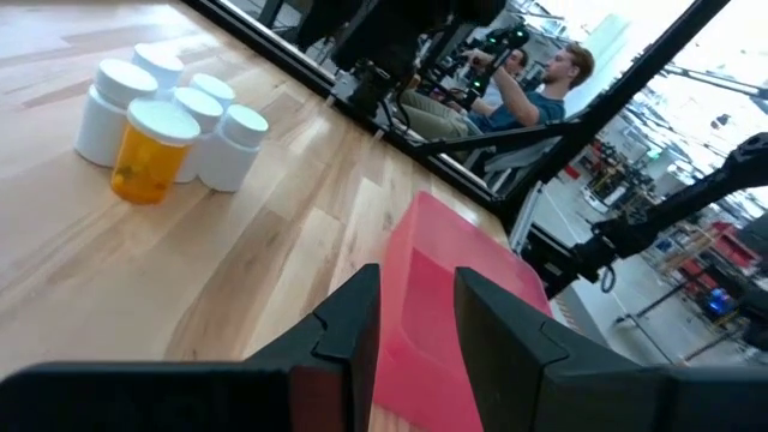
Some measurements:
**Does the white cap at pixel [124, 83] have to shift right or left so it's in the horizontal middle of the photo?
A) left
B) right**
B

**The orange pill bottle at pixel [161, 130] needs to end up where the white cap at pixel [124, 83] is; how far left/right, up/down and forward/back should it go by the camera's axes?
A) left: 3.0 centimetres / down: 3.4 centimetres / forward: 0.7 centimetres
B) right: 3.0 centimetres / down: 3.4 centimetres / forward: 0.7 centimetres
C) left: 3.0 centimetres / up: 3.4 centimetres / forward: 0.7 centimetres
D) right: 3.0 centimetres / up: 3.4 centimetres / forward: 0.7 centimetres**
C

